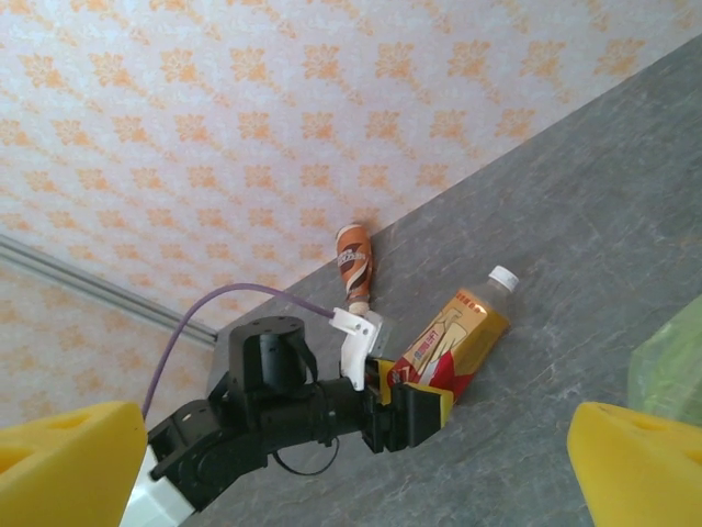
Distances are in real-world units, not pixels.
Straight-line distance, the spot at pixel x=137, y=257 to the spot at pixel x=417, y=363: sixty-seven centimetres.
The straight-line distance between the spot at pixel x=119, y=99 and the spot at pixel x=490, y=43 is fifty-one centimetres.
As for the spot at pixel x=119, y=99 and the spot at pixel x=137, y=257, the farther away is the spot at pixel x=137, y=257.
With the spot at pixel x=653, y=318 set to zero depth, the spot at pixel x=479, y=389 sits at nine centimetres.
Relative to the camera, the spot at pixel x=417, y=363 sits at a depth of forty-six centimetres.
The distance from the camera to the spot at pixel x=85, y=382 comes out to eighty-five centimetres.
The distance from the camera to the spot at pixel x=490, y=43 comes out to fifty-three centimetres.
